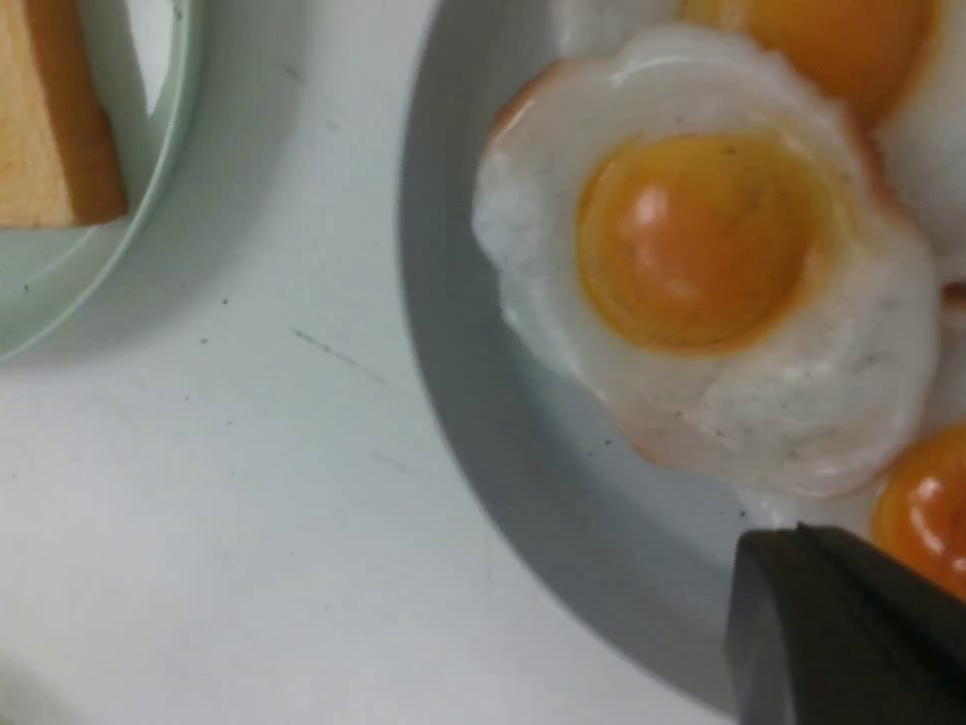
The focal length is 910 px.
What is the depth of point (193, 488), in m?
0.22
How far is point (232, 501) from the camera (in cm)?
21.7
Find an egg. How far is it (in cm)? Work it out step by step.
Position in the image: (707, 250)
Edge pixels: (527, 87), (912, 436)
Apparent size = √((912 − 527)² + (436 − 87)²) = 520 px
Physical size ≈ 9.4 cm
Depth = focal length × physical size ÷ apparent size = 910 × 9.4 ÷ 520 = 16.4 cm
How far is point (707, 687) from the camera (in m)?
0.18
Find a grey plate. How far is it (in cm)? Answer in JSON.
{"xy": [622, 527], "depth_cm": 18.7}
